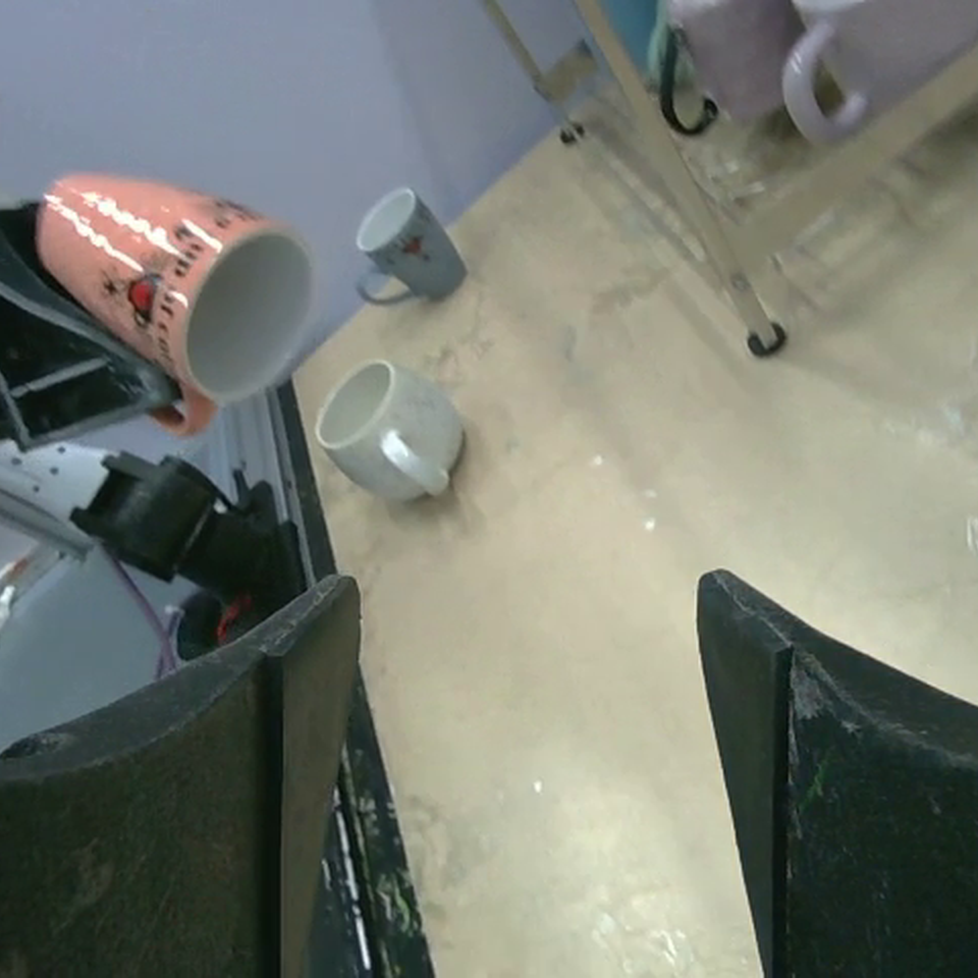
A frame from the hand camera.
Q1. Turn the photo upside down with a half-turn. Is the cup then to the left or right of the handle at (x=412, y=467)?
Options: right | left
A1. right

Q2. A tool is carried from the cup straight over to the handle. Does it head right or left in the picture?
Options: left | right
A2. right

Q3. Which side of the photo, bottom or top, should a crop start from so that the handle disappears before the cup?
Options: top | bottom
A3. bottom

